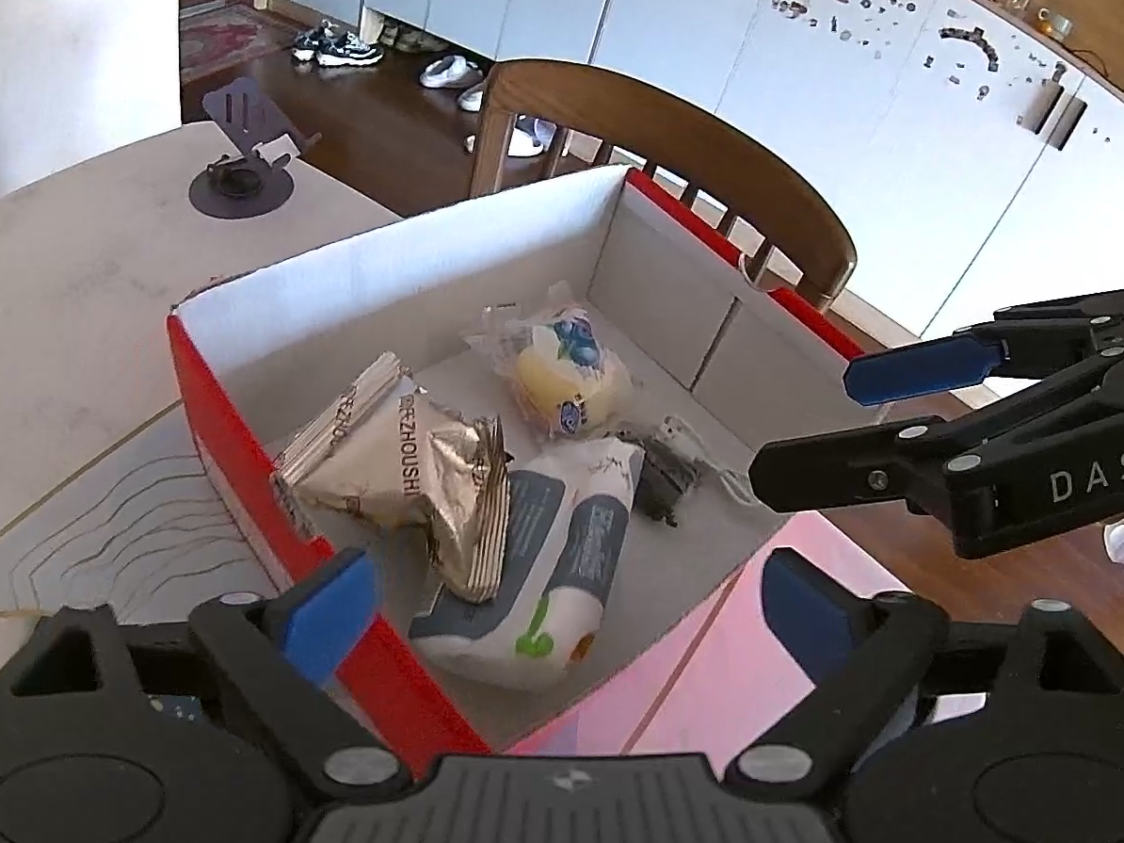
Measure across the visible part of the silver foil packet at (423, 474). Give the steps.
Actual size ≈ 8.9 cm
Edge pixels: (306, 426), (507, 509)
Size in the image = √((507 - 306)² + (509 - 426)²) = 217 px
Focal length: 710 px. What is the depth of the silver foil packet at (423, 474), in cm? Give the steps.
Distance from the camera = focal length × actual size / size in the image = 710 × 8.9 / 217 = 29.1 cm
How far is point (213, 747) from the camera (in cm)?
5.7
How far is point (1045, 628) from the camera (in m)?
0.07
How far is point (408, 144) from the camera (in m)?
1.94
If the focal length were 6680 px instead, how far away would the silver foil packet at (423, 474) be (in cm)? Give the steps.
Distance from the camera = focal length × actual size / size in the image = 6680 × 8.9 / 217 = 274.0 cm
